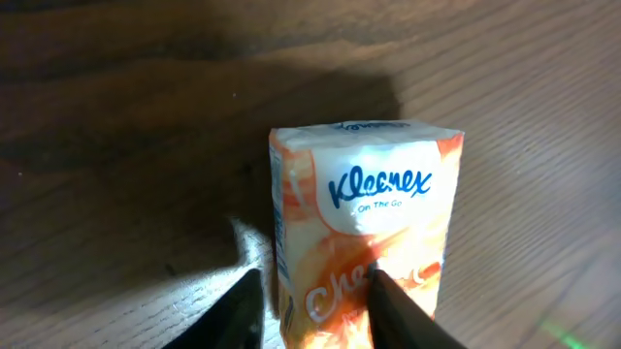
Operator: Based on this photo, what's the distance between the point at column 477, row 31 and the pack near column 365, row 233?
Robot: Approximately 8.9 cm.
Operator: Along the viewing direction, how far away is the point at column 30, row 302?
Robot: The point at column 30, row 302 sits about 8.1 cm away.
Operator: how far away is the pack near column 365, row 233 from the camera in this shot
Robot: I'd say 8.1 cm.
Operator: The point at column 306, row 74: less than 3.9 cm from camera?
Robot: no
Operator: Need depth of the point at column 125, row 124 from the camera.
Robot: About 7.8 cm from the camera.
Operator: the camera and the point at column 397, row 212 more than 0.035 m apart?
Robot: yes
